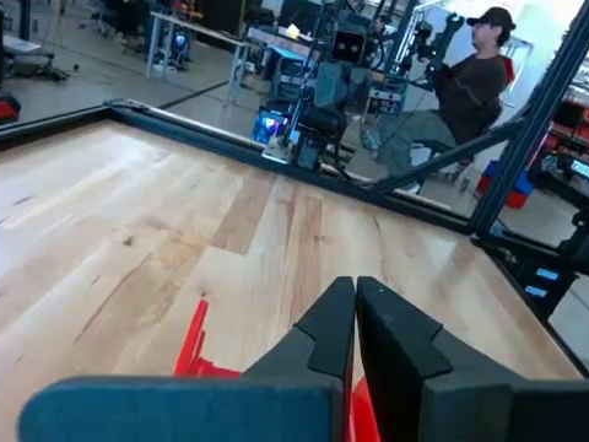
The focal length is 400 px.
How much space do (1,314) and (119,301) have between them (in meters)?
0.08

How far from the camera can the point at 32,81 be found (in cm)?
358.3

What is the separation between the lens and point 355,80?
543 mm

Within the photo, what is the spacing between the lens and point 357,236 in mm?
601

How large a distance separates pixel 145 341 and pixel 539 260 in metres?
0.77

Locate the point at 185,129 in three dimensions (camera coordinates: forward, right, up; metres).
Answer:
(0.776, -0.206, 0.175)

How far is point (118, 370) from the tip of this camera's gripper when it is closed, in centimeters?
23.2

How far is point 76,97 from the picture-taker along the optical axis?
3577 mm

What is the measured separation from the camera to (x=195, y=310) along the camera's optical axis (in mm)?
352

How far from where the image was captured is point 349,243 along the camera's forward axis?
1.865 feet

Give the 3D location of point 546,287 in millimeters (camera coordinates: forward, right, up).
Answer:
(788, 525, -139)

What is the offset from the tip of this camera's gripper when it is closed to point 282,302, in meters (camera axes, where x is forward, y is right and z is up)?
(0.290, -0.028, -0.061)

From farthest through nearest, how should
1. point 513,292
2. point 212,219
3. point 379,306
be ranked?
point 513,292
point 212,219
point 379,306

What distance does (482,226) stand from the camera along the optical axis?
0.77 m

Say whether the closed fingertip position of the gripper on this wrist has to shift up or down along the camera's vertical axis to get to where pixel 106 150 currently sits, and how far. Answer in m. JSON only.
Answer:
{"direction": "up", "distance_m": 0.126}

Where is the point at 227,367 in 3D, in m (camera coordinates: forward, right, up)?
(0.304, -0.050, -0.111)

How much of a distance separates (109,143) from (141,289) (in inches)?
14.84

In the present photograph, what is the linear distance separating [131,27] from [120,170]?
5.40 meters

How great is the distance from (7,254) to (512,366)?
0.50 metres

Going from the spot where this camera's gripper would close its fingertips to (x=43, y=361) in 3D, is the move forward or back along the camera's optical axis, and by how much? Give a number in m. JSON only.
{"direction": "forward", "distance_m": 0.159}

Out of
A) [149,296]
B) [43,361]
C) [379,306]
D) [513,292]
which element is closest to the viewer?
[379,306]

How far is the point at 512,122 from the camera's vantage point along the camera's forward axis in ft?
2.31

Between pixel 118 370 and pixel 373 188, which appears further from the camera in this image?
pixel 373 188

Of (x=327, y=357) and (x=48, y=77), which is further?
(x=48, y=77)

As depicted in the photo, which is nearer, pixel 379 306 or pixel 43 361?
pixel 379 306

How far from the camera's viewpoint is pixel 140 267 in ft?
1.27

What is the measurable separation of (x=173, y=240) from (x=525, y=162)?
2.091 feet
